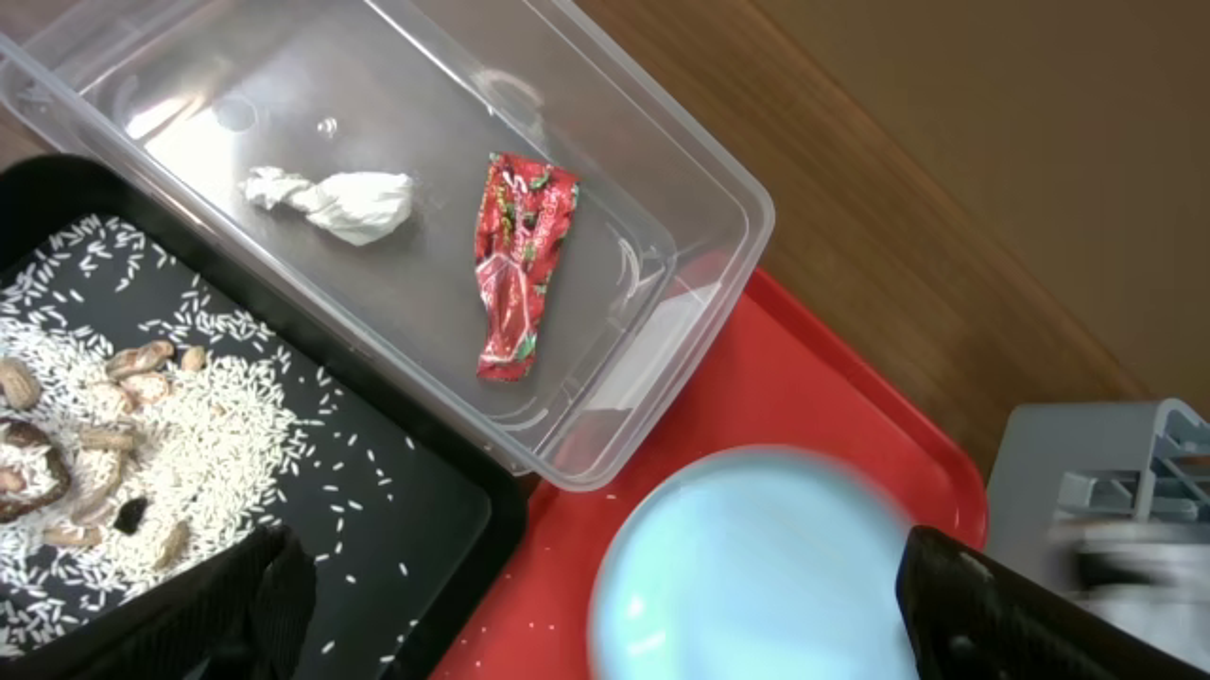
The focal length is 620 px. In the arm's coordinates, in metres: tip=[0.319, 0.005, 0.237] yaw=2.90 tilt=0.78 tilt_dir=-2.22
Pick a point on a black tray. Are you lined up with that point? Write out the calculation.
Black tray: at (447, 529)
Spot straight below the gripper: (425, 510)
Error right in the image ≈ 0.012 m
Error up in the image ≈ -0.009 m
Image right, in the arm's axes = (cos(yaw), sin(yaw)) = (cos(2.90), sin(2.90)) = (-0.971, 0.239)
Image up, in the arm's axes = (-sin(yaw), cos(yaw)) = (-0.239, -0.971)
Move = error right * image right + error up * image up = 0.012 * (-0.971, 0.239) + (-0.009) * (-0.239, -0.971) = (-0.010, 0.012) m
New position = tip + move = (0.319, 0.005) + (-0.010, 0.012) = (0.309, 0.017) m
Distance to move = sqrt((-0.010)^2 + 0.012^2) = 0.016 m
Lined up (within 0.02 m)? 0.016 < 0.02, so yes
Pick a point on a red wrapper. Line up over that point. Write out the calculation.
Red wrapper: at (532, 191)
Spot straight below the gripper: (425, 510)
Error right in the image ≈ 0.045 m
Error up in the image ≈ 0.183 m
Image right, in the arm's axes = (cos(yaw), sin(yaw)) = (cos(2.90), sin(2.90)) = (-0.971, 0.239)
Image up, in the arm's axes = (-sin(yaw), cos(yaw)) = (-0.239, -0.971)
Move = error right * image right + error up * image up = 0.045 * (-0.971, 0.239) + 0.183 * (-0.239, -0.971) = (-0.087, -0.167) m
New position = tip + move = (0.319, 0.005) + (-0.087, -0.167) = (0.232, -0.162) m
Distance to move = sqrt((-0.087)^2 + (-0.167)^2) = 0.188 m
Already lined up (within 0.02 m)? 0.188 >= 0.02, so no
